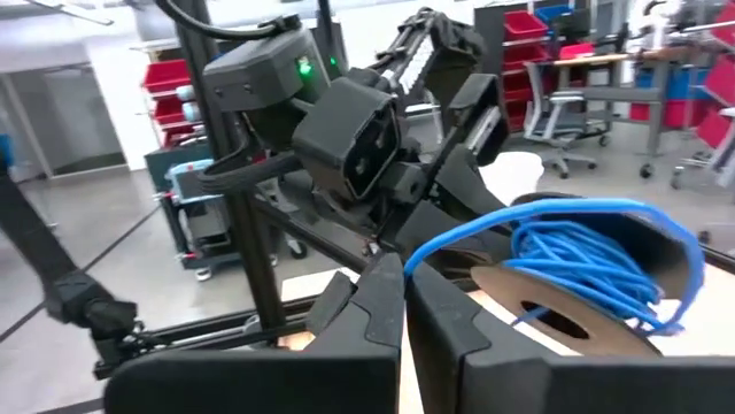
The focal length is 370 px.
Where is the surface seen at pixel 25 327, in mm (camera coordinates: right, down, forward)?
(-2164, 741, 2320)

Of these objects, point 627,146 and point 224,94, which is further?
point 627,146

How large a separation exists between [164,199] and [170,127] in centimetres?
165.1

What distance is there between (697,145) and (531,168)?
2.287 m

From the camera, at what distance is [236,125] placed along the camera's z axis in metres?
0.496

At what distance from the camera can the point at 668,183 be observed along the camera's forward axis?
2836mm

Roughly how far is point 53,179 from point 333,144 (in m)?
6.904

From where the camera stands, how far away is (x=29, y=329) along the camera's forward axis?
2.284 metres

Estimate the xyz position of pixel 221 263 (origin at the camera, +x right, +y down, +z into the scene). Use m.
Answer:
(-1.054, 0.388, 2.635)

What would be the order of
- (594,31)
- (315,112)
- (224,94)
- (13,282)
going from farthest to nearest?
(594,31) > (13,282) > (224,94) > (315,112)

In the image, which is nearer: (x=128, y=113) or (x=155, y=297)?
(x=155, y=297)

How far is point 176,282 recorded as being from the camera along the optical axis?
2495 mm

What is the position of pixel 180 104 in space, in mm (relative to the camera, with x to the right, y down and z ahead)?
(-1828, -1020, 3582)

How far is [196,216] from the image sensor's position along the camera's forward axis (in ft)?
7.913

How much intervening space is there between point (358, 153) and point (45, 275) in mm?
545

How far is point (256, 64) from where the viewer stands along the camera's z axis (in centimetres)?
20.4

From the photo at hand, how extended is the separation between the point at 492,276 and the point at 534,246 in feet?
0.077

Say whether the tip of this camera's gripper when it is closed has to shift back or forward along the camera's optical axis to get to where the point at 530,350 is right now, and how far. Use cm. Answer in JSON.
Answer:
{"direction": "back", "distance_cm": 5.1}

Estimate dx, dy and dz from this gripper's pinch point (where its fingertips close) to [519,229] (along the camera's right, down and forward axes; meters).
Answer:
(0.056, -0.010, 0.054)

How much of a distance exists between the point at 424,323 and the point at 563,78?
14.149 feet

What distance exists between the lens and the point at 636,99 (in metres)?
3.051

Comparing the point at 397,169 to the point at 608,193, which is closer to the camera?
the point at 397,169

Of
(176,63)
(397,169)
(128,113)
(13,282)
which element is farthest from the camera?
(128,113)

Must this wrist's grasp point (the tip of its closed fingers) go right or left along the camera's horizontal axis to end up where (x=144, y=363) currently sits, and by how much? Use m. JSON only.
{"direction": "left", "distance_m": 0.032}

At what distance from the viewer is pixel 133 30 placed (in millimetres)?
4782

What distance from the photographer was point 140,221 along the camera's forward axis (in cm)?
379.1

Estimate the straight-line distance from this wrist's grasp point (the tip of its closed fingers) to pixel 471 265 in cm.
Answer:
9.0
